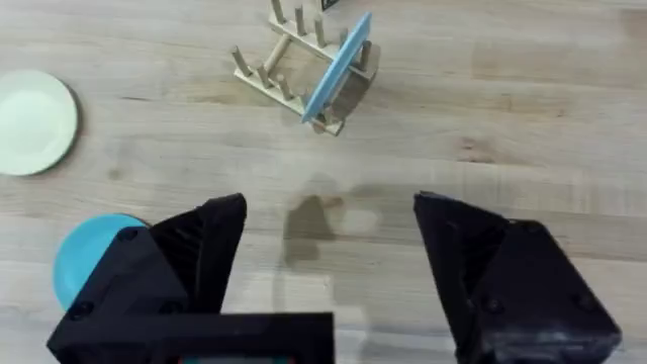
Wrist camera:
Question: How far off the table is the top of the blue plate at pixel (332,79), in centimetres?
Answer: About 12.0 cm.

